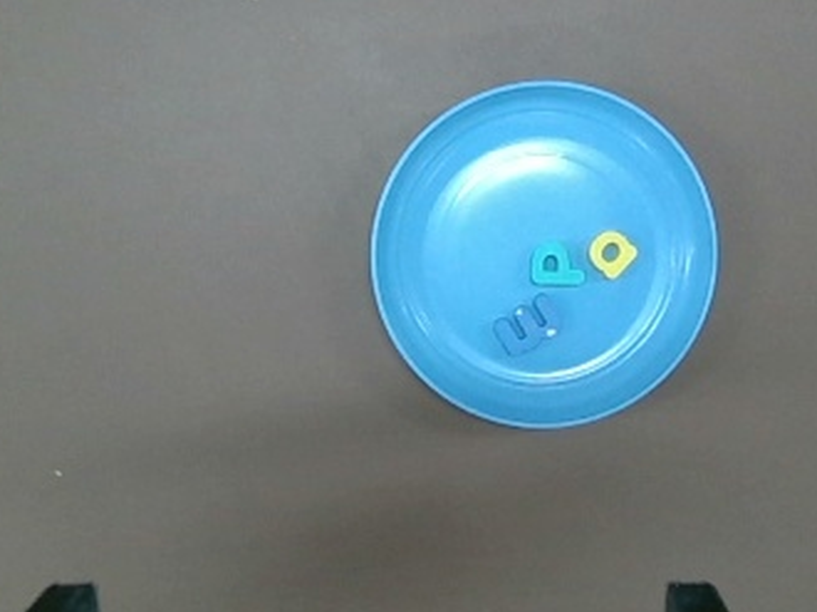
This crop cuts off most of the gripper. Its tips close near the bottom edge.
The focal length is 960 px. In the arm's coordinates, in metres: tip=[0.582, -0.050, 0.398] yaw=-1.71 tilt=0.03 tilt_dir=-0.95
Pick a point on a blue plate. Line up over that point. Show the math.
Blue plate: at (496, 206)
Spot straight below the gripper: (416, 302)
Gap right in the picture ≈ 0.047 m
Gap up in the picture ≈ 0.053 m
Picture right, in the arm's axes = (cos(yaw), sin(yaw)) = (cos(-1.71), sin(-1.71)) = (-0.139, -0.990)
Picture up, in the arm's axes = (-sin(yaw), cos(yaw)) = (0.990, -0.139)
Move = gap right × picture right + gap up × picture up = 0.047 × (-0.139, -0.990) + 0.053 × (0.990, -0.139) = (0.046, -0.054) m
Goal = tip + move = (0.582, -0.050) + (0.046, -0.054) = (0.628, -0.104) m
Distance to move = √(0.046² + (-0.054)²) = 0.071 m
Lined up before the move (within 0.02 m)? 0.071 ≥ 0.02, so no
